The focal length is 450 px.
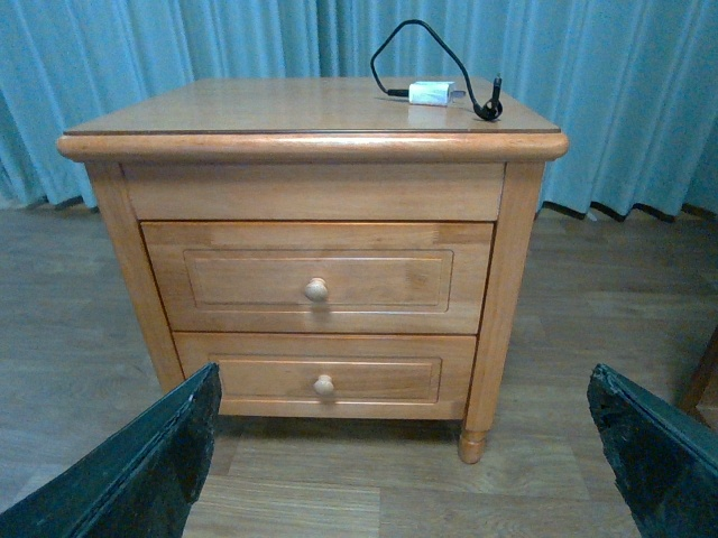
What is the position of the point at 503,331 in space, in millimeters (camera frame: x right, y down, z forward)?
(169, 67, 526)

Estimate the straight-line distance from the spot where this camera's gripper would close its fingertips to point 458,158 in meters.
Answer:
0.348

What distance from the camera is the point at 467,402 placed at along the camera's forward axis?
0.600m

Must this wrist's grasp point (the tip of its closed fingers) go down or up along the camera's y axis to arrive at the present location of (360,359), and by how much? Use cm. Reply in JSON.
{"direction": "down", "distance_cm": 8.4}

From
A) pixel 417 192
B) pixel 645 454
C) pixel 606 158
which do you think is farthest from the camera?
pixel 606 158

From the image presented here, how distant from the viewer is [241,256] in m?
0.488

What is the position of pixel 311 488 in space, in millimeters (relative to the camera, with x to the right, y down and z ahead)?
(-69, 307, 638)

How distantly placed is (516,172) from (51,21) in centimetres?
150.8

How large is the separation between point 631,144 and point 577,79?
0.272 metres

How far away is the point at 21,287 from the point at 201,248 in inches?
36.37

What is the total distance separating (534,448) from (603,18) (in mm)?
1146

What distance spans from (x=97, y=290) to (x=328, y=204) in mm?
900

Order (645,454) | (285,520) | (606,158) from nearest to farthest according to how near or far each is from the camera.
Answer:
(645,454) → (285,520) → (606,158)

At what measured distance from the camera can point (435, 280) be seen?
1.622ft

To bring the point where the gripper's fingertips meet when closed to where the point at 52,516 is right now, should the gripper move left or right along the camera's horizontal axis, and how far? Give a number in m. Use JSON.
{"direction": "left", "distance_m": 0.049}

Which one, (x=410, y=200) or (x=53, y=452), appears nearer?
(x=410, y=200)

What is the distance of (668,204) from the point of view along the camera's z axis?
1401mm

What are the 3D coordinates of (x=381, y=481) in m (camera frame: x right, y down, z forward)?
(0.033, 0.301, 0.647)

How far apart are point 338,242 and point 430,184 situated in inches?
4.46

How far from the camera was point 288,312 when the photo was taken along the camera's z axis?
52.6 cm

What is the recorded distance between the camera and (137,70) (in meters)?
1.324

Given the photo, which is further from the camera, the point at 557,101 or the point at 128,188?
the point at 557,101

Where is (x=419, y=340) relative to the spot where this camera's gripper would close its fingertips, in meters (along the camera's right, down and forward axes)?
(0.064, 0.057, 0.440)

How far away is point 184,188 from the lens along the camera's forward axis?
0.450 meters

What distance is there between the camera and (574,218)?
1445 millimetres

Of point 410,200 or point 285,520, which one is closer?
point 410,200

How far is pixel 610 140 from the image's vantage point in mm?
1351
